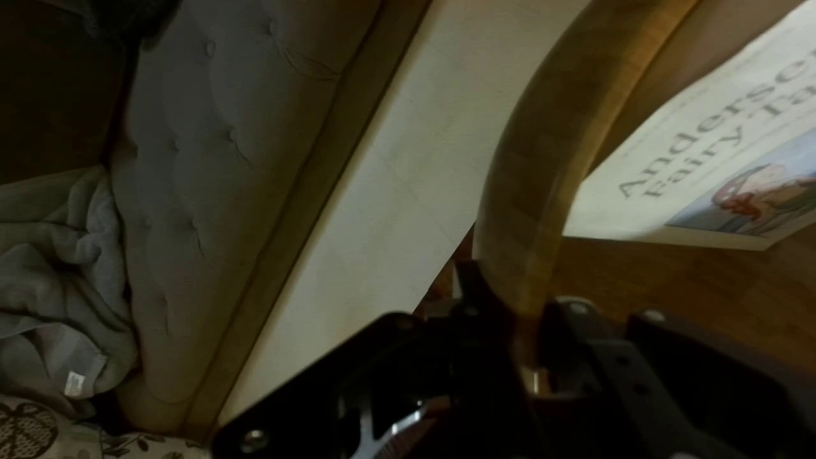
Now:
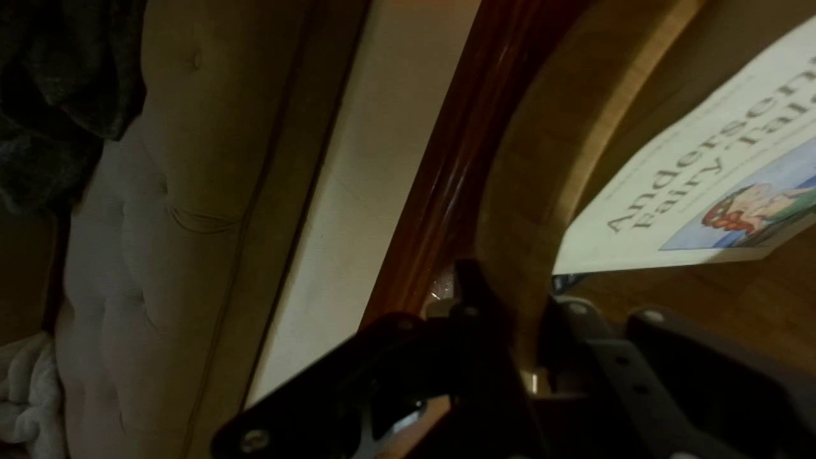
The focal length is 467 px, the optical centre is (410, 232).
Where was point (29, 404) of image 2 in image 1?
[87, 231]
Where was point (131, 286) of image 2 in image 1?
[219, 124]
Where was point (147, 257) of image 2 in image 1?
[244, 96]
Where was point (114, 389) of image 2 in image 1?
[191, 220]
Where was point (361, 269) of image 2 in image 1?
[461, 129]
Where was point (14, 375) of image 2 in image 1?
[73, 201]
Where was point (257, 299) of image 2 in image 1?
[335, 155]
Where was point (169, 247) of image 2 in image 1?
[273, 87]
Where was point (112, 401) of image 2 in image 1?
[188, 231]
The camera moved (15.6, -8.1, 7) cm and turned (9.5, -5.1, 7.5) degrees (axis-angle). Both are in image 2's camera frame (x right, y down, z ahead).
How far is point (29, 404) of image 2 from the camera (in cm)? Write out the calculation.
Match in image 1: (87, 231)
Lens distortion: small
With the camera's turn undone = (87, 231) rotated by (-9.5, 5.1, -7.5) degrees = (147, 345)
Disparity in x = 147 - 29 = 118 px
Pixels from centre = 147 - 410 = -263 px
Depth = (focal length × move right - pixels from centre × move ahead) / disparity = (467 × 15.6 - (-263) × 7) / 118 = (7285.2 - (-1841)) / 118 = 9126.2 / 118 = 77.3 cm
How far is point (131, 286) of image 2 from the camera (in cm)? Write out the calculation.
Match in image 1: (219, 124)
Lens distortion: small
With the camera's turn undone = (219, 124) rotated by (-9.5, 5.1, -7.5) degrees = (262, 227)
Disparity in x = 262 - 131 = 131 px
Pixels from centre = 262 - 410 = -148 px
Depth = (focal length × move right - pixels from centre × move ahead) / disparity = (467 × 15.6 - (-148) × 7) / 131 = (7285.2 - (-1036)) / 131 = 8321.2 / 131 = 63.5 cm
